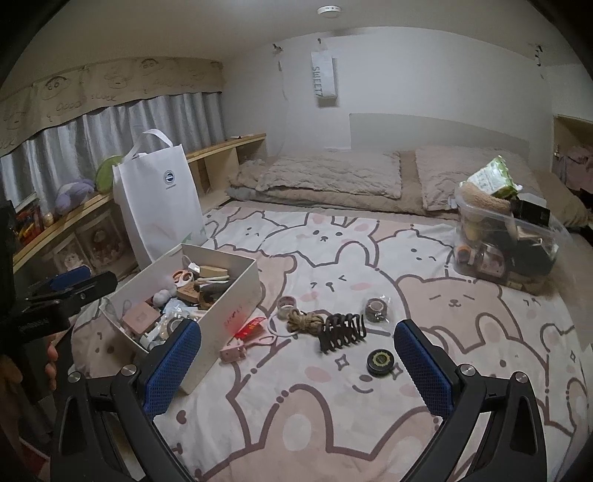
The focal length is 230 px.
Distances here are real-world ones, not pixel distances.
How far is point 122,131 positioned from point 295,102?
100.3 centimetres

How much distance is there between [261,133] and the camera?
1375 millimetres

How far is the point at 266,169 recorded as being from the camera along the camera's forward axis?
1108 mm

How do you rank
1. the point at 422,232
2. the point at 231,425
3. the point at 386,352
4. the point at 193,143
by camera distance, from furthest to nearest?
the point at 193,143
the point at 422,232
the point at 386,352
the point at 231,425

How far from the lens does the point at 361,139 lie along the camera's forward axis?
1.17 metres

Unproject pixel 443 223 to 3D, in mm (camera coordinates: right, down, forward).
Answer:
(524, -114, 705)

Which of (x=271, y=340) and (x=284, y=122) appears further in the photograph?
(x=284, y=122)

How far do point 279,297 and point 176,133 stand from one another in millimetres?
1164

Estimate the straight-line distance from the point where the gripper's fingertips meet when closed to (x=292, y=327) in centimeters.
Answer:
34.4

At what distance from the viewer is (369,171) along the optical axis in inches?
37.73

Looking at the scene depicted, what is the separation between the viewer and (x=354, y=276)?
0.59 metres

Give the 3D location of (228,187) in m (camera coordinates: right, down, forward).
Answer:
(-0.384, -0.366, 1.168)

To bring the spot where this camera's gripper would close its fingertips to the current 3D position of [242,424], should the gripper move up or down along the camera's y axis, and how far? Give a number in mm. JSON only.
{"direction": "down", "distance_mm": 232}

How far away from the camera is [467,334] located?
0.36 meters

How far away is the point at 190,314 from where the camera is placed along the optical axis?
0.40m

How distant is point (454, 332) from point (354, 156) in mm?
954

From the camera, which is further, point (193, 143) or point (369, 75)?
point (193, 143)

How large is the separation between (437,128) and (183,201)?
1.28 meters

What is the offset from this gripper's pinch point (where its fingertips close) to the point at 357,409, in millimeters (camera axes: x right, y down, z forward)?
(92, 207, 165)

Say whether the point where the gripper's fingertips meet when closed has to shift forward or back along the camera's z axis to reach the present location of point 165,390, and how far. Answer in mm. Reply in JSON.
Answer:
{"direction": "back", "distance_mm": 63}

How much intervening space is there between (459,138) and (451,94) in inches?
10.22

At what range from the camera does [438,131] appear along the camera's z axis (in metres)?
0.95

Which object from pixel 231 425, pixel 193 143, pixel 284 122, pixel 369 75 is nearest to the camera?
pixel 231 425

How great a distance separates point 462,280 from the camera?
50.3 centimetres

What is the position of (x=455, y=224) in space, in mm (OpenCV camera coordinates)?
(609, -118, 733)

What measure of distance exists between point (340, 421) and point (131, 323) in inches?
17.09
